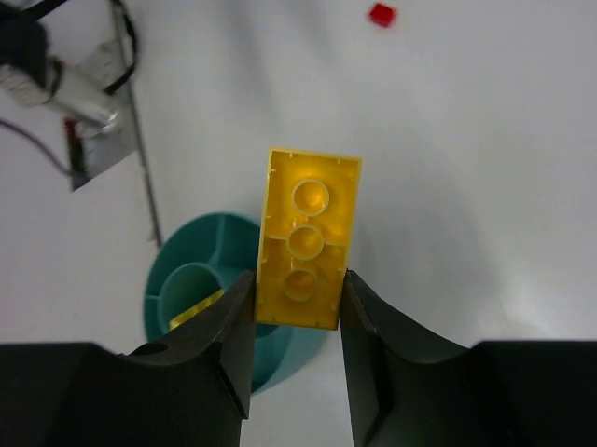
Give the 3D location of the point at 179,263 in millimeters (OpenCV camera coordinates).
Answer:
(-117, 33, 341)

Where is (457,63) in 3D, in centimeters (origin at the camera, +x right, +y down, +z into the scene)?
(14.0, -15.2, 33.5)

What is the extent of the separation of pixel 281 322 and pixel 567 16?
1.168 ft

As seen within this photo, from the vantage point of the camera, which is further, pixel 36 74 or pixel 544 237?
pixel 36 74

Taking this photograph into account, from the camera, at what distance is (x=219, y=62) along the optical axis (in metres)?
0.454

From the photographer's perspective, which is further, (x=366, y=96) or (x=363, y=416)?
(x=366, y=96)

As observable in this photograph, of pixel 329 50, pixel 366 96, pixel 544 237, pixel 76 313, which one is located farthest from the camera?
pixel 76 313

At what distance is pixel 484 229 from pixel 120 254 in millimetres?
413

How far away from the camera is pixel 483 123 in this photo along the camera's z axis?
1.040 ft

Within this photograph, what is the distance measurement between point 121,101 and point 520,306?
53.1 centimetres

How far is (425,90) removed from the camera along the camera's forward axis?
34.3 cm

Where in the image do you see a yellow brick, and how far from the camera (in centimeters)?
[307, 234], 12.9 centimeters

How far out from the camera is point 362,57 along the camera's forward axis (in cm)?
37.5

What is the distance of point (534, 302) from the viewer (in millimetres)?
280

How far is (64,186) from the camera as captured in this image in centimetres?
52.8

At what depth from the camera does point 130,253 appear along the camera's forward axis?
45.3 centimetres

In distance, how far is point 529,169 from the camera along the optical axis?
0.297 m

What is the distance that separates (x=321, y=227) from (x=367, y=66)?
11.72 inches
